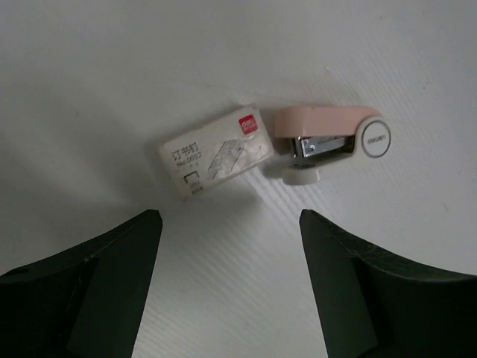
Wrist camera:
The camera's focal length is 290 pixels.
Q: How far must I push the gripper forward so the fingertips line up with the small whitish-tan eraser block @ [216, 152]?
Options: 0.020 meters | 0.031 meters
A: 0.020 meters
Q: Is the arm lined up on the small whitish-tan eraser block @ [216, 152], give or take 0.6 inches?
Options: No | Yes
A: No
